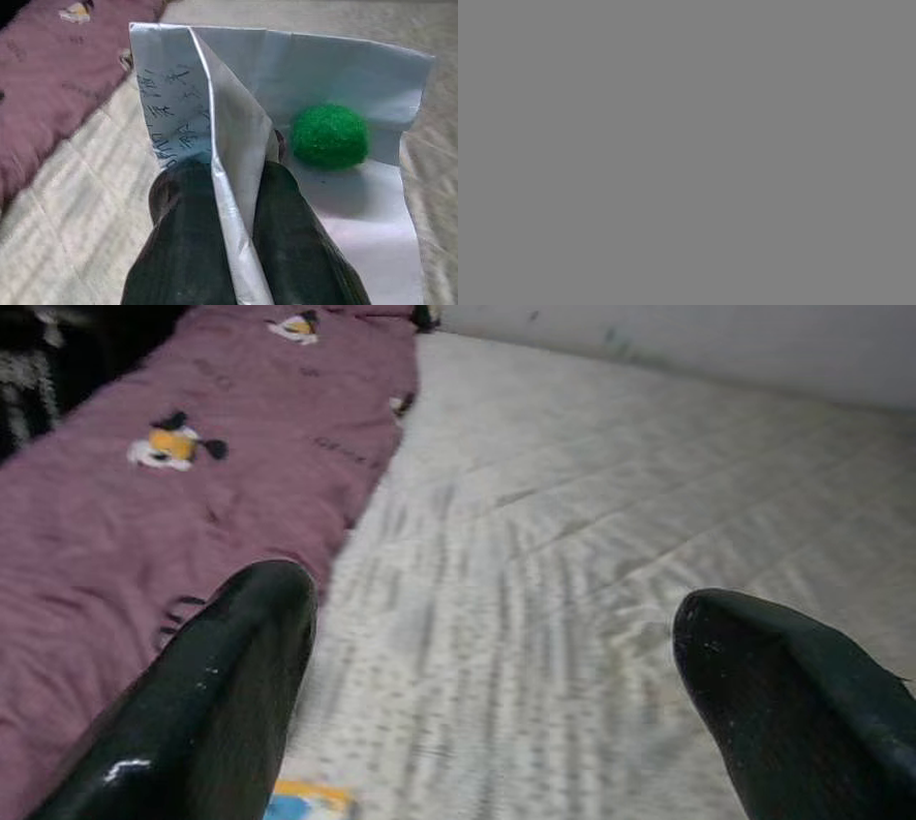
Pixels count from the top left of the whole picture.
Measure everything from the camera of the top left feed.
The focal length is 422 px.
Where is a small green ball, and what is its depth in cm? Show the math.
Pixel: (331, 137)
Edges: (288, 137), (368, 137)
Span in the image = 368 − 288 = 80 px
Real span ≈ 2.1 cm
Depth = focal length × real span / span in the image = 422 × 2.1 / 80 = 11.1 cm
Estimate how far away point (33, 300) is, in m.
0.50
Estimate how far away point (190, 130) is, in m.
0.09
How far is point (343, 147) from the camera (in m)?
0.11
